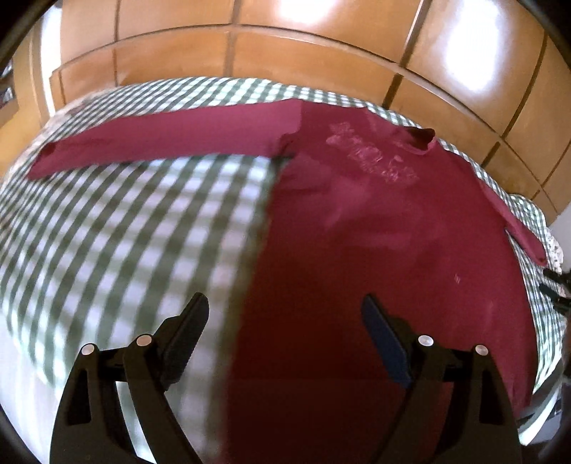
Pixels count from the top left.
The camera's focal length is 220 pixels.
Q1. What's the depth of the green-and-white checked bedspread at (124,232) in this frame?
A1. Somewhere near 0.167 metres.

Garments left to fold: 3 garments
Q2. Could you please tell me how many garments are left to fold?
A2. There are 3 garments left to fold.

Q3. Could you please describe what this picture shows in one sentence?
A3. A dark red long-sleeved garment is spread out on a green-and-white checked cloth, with a wooden edge behind it and dark gripper fingers at the bottom of the view.

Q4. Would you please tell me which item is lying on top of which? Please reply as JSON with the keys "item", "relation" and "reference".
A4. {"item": "maroon long-sleeved garment", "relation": "on", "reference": "checked cloth"}

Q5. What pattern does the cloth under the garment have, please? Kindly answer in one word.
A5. Checked

